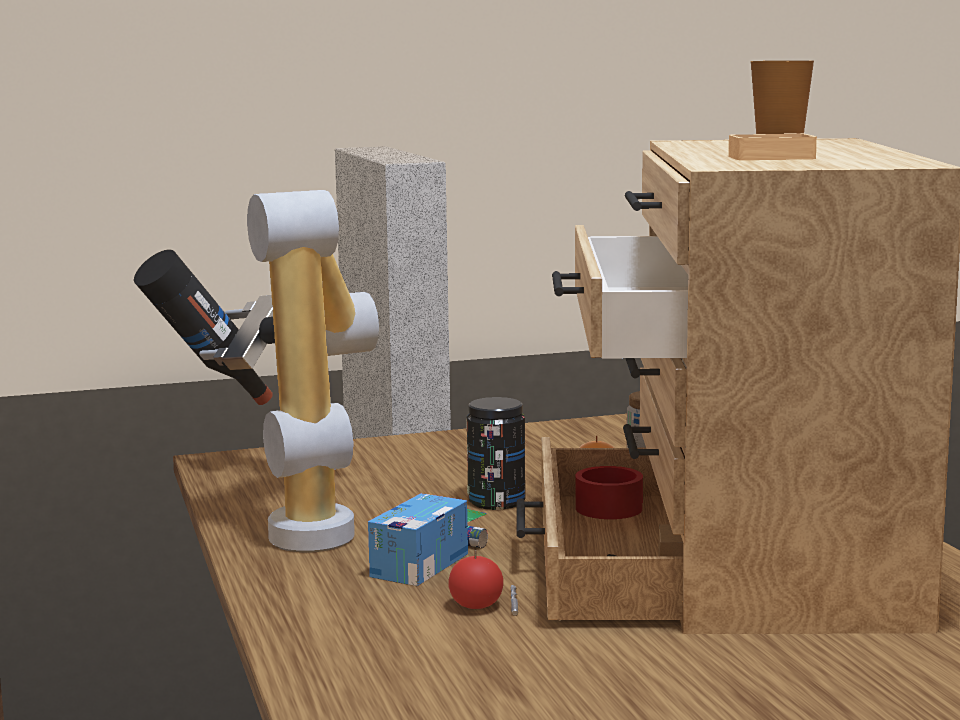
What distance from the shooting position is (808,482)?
5.173ft

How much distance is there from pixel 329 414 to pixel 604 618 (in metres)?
0.483

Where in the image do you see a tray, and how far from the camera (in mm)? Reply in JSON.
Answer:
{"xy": [772, 146], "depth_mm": 1641}

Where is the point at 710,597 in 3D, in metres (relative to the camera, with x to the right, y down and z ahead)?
(0.255, 0.263, 1.608)

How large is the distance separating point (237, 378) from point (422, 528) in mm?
640

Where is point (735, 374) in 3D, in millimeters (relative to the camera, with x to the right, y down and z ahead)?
(274, 16, 1553)

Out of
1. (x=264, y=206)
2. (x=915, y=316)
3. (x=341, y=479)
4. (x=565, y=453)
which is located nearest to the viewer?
(x=915, y=316)

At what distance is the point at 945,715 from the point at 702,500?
0.332 meters

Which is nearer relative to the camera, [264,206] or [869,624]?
[869,624]

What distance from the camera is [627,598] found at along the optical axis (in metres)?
1.629

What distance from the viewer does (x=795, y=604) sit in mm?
1607

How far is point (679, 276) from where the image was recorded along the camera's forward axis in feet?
6.559

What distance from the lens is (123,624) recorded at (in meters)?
3.619

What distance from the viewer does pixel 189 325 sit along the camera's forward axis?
2.198m

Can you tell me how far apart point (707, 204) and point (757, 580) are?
421 millimetres

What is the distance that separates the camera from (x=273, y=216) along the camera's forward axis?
1.825 m

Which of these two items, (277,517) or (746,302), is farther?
(277,517)

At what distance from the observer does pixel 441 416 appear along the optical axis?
4.491 metres

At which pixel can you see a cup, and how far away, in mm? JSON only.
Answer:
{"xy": [781, 95], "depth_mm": 1705}
